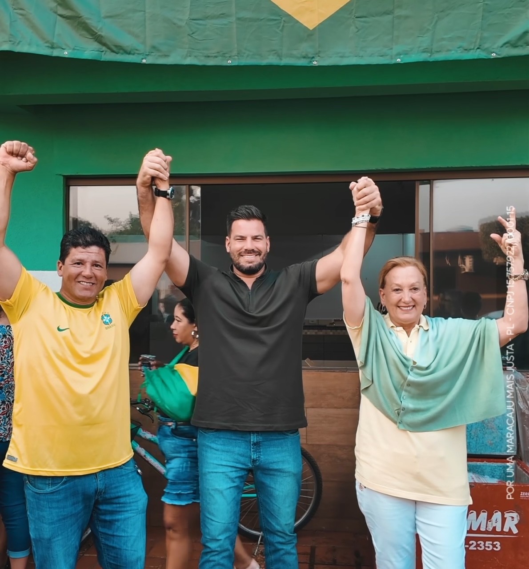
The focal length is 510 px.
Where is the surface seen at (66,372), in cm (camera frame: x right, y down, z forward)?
(-78, 35, 200)

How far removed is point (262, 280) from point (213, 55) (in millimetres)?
1438

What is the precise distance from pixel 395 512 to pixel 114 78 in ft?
10.1

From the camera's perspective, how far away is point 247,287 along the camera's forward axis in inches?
94.7

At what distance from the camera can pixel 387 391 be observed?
2121mm

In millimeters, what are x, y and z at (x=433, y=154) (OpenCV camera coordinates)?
(1189, -917, 3570)

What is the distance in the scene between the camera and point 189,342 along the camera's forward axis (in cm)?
302

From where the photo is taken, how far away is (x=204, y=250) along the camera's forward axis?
6.59 meters

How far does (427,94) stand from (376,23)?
823 millimetres

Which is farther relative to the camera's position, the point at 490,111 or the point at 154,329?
the point at 154,329

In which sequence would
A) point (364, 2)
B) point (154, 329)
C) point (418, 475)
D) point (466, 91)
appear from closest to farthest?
point (418, 475) → point (364, 2) → point (466, 91) → point (154, 329)

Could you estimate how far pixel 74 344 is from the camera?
2.03 m

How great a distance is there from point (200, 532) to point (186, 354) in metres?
1.71

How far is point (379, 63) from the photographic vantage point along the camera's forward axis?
288cm

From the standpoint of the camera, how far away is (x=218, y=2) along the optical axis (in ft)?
9.52

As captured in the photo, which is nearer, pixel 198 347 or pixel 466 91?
pixel 198 347

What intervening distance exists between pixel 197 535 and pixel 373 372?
2.38 meters

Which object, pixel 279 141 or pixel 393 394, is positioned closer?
pixel 393 394

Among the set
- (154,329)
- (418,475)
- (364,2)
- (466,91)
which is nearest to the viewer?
(418,475)

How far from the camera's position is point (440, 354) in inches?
84.5

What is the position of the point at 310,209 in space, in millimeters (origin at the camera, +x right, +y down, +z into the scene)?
(619, -1007, 6828)

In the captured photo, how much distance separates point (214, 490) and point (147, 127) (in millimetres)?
2631

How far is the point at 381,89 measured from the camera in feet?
11.0
